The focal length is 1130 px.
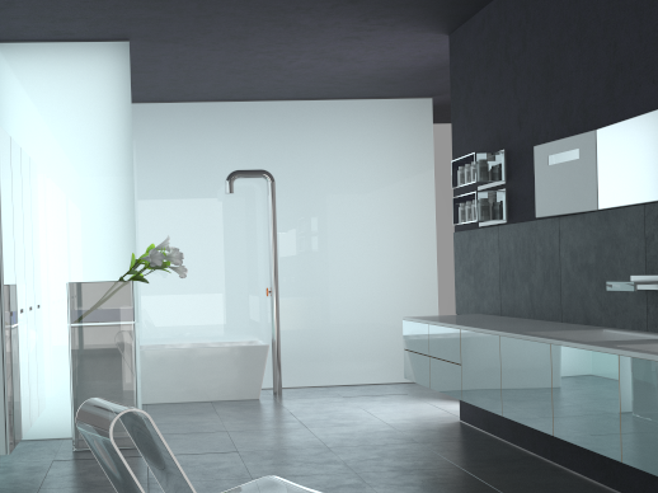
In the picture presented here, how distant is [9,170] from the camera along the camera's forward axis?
26.1 ft

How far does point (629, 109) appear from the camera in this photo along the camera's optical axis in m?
7.22

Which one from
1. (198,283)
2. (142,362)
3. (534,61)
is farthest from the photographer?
(198,283)

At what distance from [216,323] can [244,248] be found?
3.43 feet

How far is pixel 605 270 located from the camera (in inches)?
298

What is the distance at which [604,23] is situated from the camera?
7579 millimetres

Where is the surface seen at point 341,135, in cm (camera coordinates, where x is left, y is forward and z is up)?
(-15, 1495, 146)

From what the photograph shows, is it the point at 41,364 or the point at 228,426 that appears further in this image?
the point at 228,426

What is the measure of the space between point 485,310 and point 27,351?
4.06m

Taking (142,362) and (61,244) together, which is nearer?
(61,244)

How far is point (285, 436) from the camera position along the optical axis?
1037cm

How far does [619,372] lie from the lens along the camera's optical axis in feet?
18.5

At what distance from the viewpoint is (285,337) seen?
14.8 metres

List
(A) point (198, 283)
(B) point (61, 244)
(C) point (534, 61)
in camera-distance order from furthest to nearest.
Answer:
(A) point (198, 283), (B) point (61, 244), (C) point (534, 61)

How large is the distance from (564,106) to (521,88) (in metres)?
0.95

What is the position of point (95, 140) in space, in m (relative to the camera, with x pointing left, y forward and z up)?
(2.22, 10.65, 1.01)

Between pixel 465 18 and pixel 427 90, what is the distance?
4129mm

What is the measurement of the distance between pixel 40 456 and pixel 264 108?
6.62 m

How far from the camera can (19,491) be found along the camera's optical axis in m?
7.94

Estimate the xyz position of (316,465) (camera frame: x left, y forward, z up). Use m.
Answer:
(0.10, 8.76, -1.71)

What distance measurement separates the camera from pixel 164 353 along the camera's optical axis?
13.3 m

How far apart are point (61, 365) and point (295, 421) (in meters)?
2.46

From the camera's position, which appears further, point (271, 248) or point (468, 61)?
point (271, 248)
